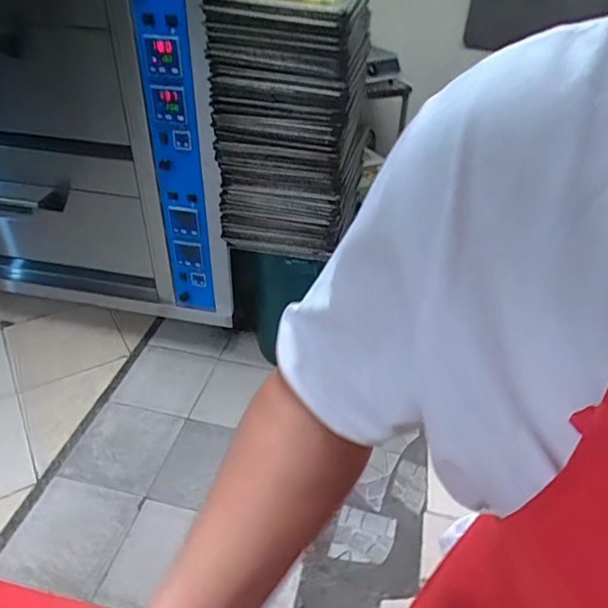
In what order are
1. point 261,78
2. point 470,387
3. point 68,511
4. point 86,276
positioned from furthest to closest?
point 86,276
point 68,511
point 261,78
point 470,387

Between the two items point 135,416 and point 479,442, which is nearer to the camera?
point 479,442

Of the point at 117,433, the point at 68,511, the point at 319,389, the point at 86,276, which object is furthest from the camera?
the point at 86,276

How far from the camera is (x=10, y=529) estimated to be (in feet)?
4.895

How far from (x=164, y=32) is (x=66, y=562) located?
1.440m

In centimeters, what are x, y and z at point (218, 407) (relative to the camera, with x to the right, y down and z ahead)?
(-31.6, 38.1, 192.3)

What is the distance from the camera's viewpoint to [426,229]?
226mm

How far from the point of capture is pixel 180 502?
151.7 cm

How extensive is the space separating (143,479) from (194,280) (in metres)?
0.682

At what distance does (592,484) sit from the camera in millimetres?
205

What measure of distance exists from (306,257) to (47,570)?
3.577 ft

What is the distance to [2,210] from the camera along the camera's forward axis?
74.91 inches

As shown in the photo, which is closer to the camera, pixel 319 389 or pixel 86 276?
pixel 319 389

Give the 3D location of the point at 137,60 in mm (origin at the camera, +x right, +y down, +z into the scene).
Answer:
(-414, -605, 1284)

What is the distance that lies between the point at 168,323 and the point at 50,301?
0.500m

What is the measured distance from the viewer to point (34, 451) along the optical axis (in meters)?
1.740

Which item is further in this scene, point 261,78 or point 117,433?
point 117,433

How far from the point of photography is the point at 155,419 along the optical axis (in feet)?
5.911

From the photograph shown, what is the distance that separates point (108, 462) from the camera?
1645mm

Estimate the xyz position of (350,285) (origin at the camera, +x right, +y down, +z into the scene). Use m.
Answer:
(0.026, -0.010, 0.291)

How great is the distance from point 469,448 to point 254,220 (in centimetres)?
135.3

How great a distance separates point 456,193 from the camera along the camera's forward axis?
0.704 ft

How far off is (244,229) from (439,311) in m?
1.365
